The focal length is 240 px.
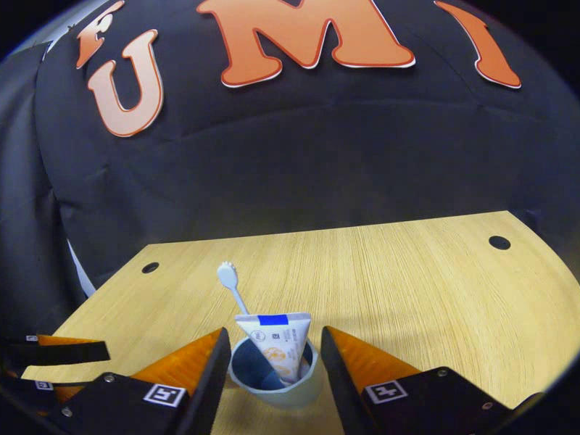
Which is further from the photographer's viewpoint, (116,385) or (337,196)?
(337,196)

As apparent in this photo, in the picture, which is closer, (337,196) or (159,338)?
(159,338)

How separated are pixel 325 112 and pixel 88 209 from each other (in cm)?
81.2

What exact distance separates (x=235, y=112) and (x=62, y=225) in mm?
820

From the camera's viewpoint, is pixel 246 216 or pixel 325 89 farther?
pixel 246 216

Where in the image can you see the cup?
(275, 388)

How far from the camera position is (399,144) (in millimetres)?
399

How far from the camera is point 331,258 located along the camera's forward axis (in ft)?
1.464

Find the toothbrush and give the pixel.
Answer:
(233,284)

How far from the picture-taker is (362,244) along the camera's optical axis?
0.465 metres

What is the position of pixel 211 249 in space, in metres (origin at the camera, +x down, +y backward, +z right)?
(0.091, -0.587, -0.202)

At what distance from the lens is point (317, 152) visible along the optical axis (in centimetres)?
44.7

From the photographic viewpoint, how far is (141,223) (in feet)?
2.167

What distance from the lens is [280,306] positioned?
1.153 ft

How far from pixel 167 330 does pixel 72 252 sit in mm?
730

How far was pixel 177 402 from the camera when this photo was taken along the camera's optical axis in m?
0.052

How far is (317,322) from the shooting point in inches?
11.83

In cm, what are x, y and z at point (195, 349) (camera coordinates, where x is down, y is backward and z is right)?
(8.2, -10.5, -5.1)

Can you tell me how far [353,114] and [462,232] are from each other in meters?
0.339

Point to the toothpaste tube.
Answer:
(275, 338)
